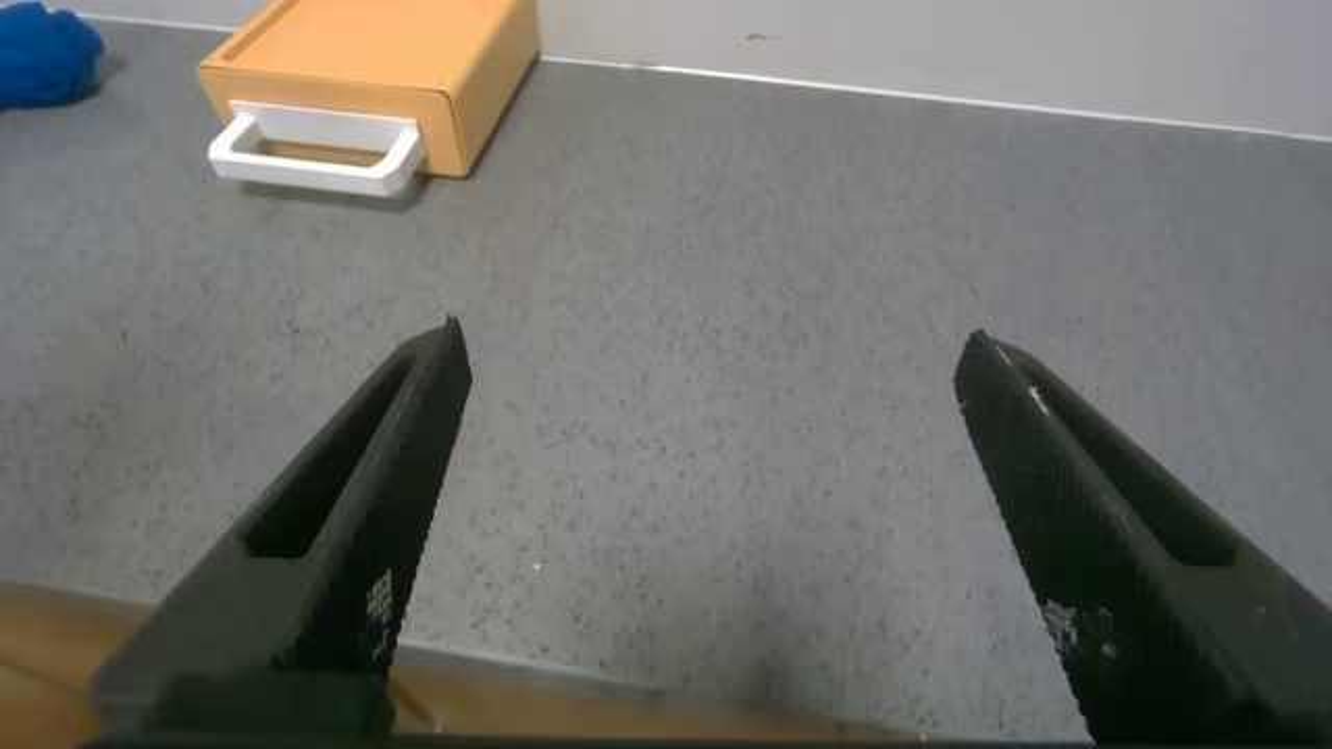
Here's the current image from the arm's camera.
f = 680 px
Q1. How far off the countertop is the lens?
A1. 32.6cm

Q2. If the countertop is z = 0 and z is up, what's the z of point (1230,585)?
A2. 25.7cm

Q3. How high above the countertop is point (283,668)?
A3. 25.9cm

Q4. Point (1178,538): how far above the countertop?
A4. 25.3cm

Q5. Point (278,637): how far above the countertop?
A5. 26.0cm

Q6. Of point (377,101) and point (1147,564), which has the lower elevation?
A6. Point (377,101)

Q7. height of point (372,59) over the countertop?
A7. 7.2cm

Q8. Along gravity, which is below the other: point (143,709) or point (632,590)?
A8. Point (632,590)

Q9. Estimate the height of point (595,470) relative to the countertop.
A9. 0.0cm

